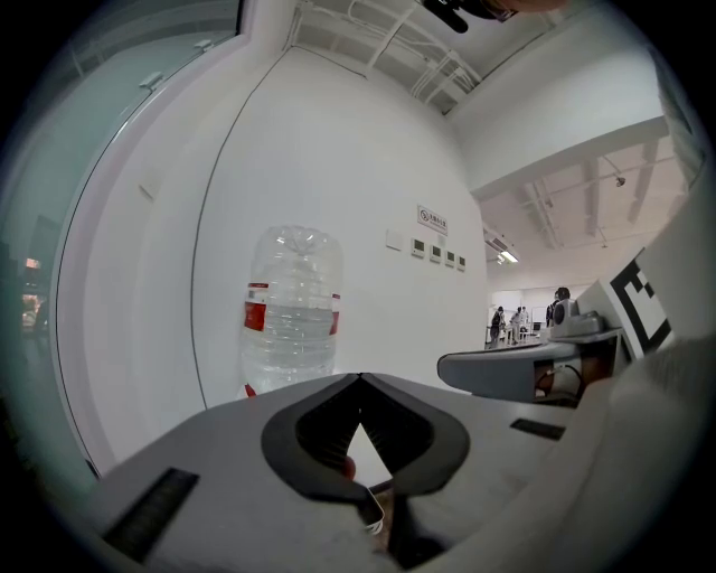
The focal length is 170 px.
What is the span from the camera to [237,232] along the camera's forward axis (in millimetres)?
494

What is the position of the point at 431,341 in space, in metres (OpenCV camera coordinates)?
(0.392, 0.296, 0.846)

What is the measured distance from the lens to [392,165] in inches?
32.87

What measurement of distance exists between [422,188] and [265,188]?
2.877 feet

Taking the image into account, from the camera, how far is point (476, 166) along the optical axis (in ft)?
3.882

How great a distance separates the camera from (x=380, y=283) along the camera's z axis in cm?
73.6

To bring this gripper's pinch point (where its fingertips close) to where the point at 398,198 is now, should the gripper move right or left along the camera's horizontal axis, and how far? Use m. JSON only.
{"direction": "right", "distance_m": 0.206}

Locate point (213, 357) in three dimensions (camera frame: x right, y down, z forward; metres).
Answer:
(-0.477, 0.231, 0.428)

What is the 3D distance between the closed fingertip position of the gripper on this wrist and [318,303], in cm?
28.4

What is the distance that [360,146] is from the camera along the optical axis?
0.753 m

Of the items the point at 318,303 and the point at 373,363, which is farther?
the point at 373,363

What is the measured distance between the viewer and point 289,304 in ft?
1.124

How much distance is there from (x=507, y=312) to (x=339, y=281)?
719.0 centimetres

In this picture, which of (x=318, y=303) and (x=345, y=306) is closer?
(x=318, y=303)

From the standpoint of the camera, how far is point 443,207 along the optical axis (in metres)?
1.002

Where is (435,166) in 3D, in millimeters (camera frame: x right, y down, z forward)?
(575, -906, 1036)

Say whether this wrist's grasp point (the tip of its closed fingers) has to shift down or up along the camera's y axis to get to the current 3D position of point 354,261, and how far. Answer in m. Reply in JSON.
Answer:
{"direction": "up", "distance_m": 0.161}

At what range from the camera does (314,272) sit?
384 millimetres

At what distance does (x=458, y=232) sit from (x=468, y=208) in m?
0.351

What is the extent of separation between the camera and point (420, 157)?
3.172 ft

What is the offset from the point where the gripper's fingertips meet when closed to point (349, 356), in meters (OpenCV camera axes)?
(-0.044, 0.225, 0.538)

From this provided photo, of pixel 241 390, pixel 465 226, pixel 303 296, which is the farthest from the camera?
pixel 465 226

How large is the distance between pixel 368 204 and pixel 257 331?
0.691 metres

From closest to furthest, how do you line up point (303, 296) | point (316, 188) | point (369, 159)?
point (303, 296)
point (316, 188)
point (369, 159)

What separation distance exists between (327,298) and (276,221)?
38.7 cm

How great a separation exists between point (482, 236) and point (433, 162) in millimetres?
736
